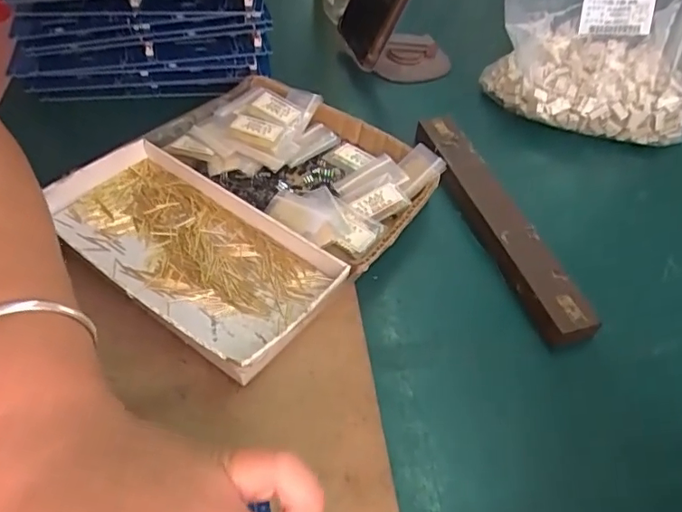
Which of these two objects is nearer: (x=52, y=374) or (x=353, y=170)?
(x=52, y=374)

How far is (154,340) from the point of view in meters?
0.30

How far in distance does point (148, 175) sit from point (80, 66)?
129 millimetres

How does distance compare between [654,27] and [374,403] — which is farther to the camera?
[654,27]

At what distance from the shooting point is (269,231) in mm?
347

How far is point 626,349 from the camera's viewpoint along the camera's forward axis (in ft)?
1.05

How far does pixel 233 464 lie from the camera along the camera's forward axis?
0.19 metres

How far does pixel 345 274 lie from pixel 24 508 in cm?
19.0

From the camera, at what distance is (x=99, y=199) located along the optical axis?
0.36 metres

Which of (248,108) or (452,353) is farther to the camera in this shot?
(248,108)

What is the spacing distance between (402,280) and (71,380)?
0.20 meters

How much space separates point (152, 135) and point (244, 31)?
5.00 inches

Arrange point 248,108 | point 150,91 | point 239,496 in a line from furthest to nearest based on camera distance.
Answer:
point 150,91 → point 248,108 → point 239,496

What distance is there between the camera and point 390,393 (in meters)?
0.29

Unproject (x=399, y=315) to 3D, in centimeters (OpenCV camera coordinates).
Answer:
(3.5, 3.6, 32.3)

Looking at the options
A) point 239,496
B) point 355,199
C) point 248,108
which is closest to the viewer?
point 239,496

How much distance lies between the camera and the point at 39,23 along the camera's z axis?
0.41 metres

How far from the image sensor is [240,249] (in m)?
0.34

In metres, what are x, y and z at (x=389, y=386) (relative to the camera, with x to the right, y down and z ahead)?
(0.027, 0.072, 0.293)

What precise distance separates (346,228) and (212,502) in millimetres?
199

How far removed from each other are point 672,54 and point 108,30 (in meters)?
0.44

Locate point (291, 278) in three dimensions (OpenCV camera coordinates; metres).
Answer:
(-0.030, 0.014, 0.328)

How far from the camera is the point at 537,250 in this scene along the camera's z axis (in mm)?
347
